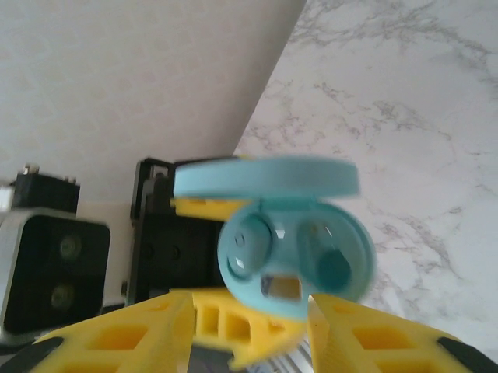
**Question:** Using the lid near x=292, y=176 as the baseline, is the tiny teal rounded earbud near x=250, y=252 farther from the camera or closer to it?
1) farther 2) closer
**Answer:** 1

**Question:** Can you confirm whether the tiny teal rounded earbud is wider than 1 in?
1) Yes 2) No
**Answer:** 2

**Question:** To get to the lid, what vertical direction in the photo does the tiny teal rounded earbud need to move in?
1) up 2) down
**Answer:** 1

